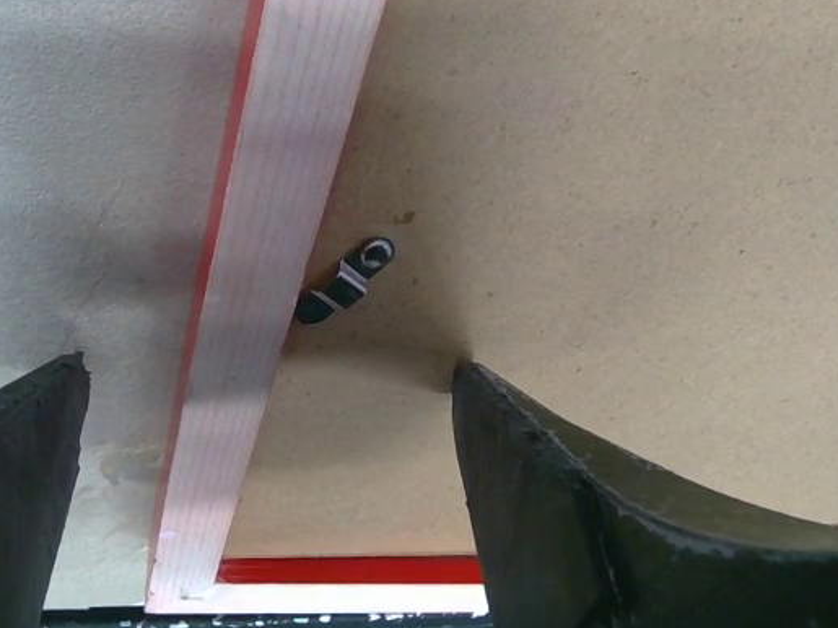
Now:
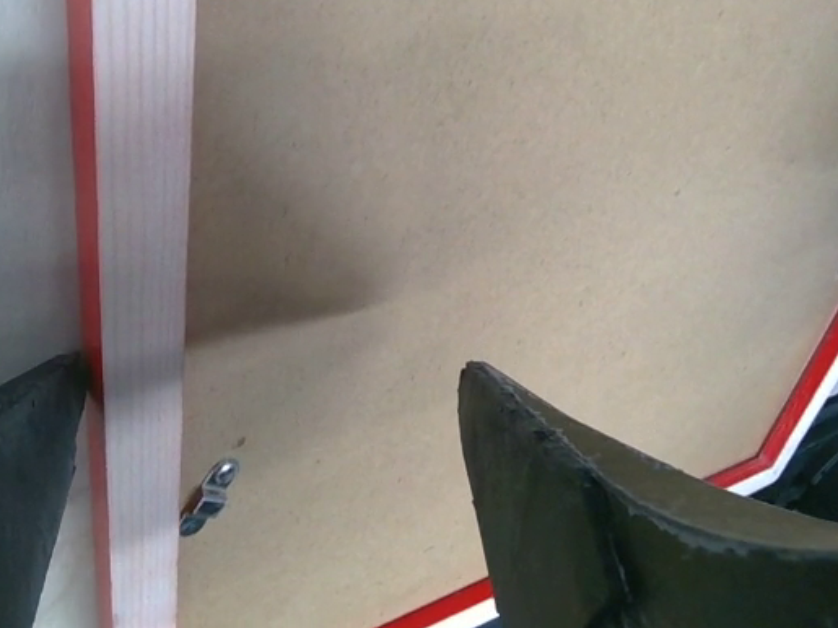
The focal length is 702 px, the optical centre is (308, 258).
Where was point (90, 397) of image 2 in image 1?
moved
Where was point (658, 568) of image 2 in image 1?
on the gripper
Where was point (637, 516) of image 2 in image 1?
on the gripper
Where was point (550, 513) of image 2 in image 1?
on the gripper
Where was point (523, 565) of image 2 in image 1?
on the gripper
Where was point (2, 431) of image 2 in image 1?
on the gripper
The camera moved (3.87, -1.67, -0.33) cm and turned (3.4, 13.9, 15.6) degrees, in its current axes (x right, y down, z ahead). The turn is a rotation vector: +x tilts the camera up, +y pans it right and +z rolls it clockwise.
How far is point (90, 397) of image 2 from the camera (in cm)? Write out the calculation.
Match in image 1: it moved, so can't triangulate
Depth by eye: about 15.0 cm
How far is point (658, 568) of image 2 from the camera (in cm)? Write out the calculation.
Match in image 1: it moves with the camera, so can't triangulate
Depth by eye: about 6.7 cm
